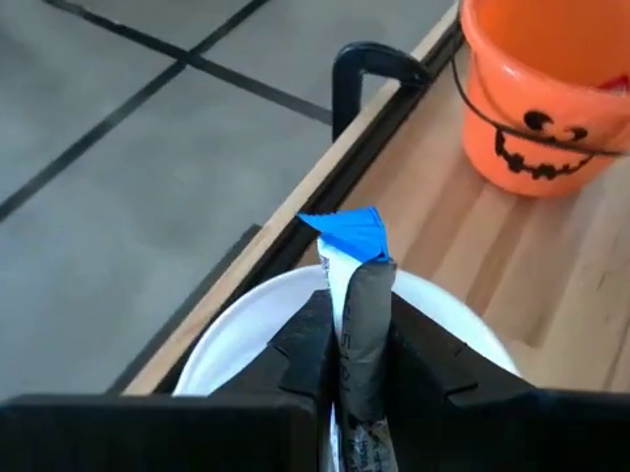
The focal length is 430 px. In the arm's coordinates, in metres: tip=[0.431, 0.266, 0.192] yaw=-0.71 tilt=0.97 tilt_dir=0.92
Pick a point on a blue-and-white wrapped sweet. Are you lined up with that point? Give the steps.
Blue-and-white wrapped sweet: pixel (357, 281)
Going straight down, the gripper lands at: (356, 313)
Gap right in the picture ~ 0.000 m
Gap up in the picture ~ -0.008 m, ignoring height (the point only appears above the landing spot because of the viewpoint)
Picture right, in the arm's axes = (cos(yaw), sin(yaw)) = (cos(-0.71), sin(-0.71)) = (0.758, -0.652)
Picture up, in the arm's axes = (-sin(yaw), cos(yaw)) = (0.652, 0.758)
Move = gap right * picture right + gap up * picture up = 0.000 * (0.758, -0.652) + (-0.008) * (0.652, 0.758) = (-0.005, -0.006) m
Goal = tip + move = (0.431, 0.266) + (-0.005, -0.006) = (0.426, 0.260) m
Distance to move = sqrt((-0.005)**2 + (-0.006)**2) = 0.008 m
Lined up (within 0.02 m)? 0.008 < 0.02, so yes
